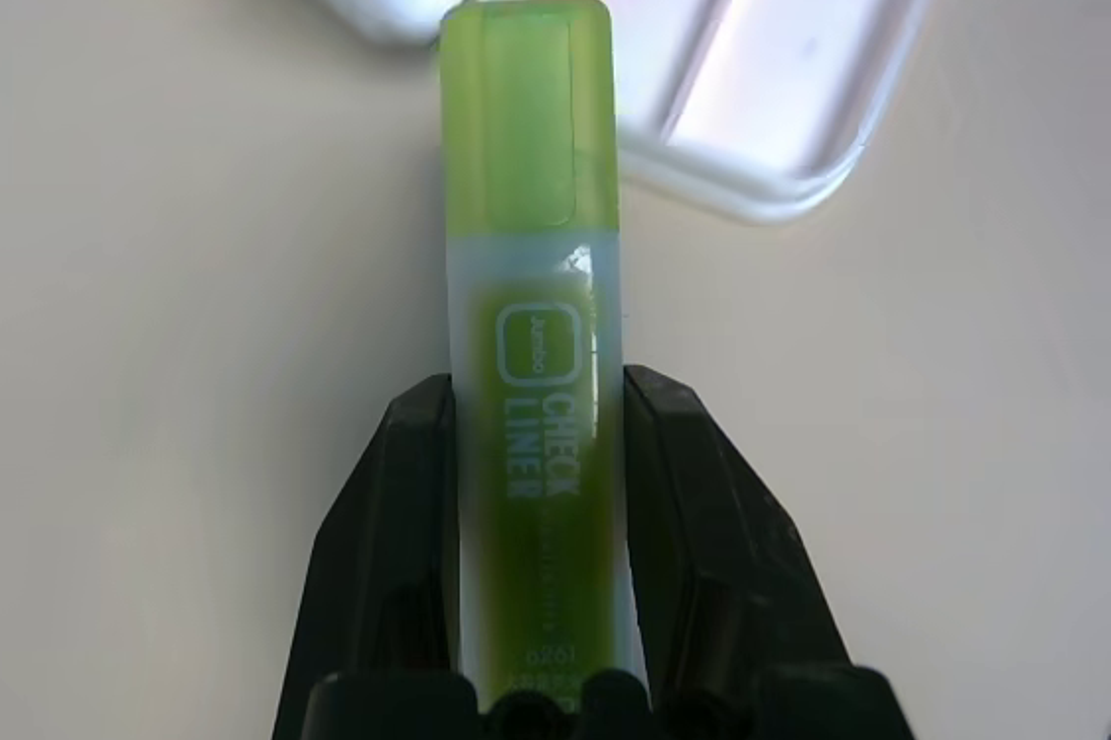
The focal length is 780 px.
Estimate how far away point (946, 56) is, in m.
0.17
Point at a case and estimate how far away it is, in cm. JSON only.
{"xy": [766, 10], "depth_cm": 17.6}
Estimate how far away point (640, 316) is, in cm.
17.2
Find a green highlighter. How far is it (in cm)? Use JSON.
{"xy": [525, 66], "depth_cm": 10.9}
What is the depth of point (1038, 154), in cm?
16.8
